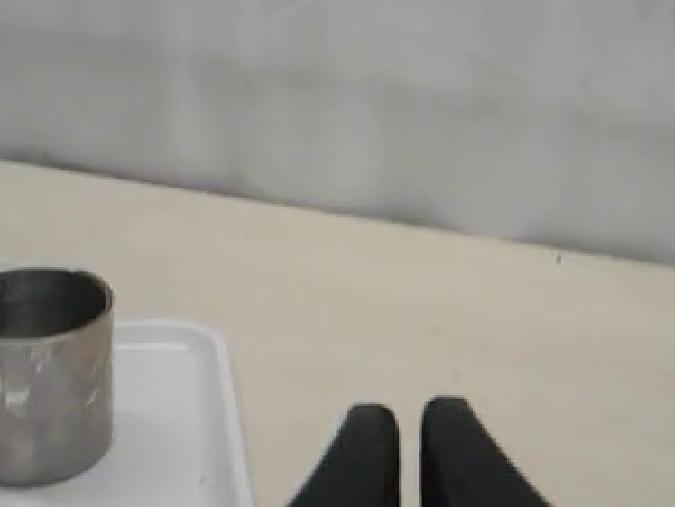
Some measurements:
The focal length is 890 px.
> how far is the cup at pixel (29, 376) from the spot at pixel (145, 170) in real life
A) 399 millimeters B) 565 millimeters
A
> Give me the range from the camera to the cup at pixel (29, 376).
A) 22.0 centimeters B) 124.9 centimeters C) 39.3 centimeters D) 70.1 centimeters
C
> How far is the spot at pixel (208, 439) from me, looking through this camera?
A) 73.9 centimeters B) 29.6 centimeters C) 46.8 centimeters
C
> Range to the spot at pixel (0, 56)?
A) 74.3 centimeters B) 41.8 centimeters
A
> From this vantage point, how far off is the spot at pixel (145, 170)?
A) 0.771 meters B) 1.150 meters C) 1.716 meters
A
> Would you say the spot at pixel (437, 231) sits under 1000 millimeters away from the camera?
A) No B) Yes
B
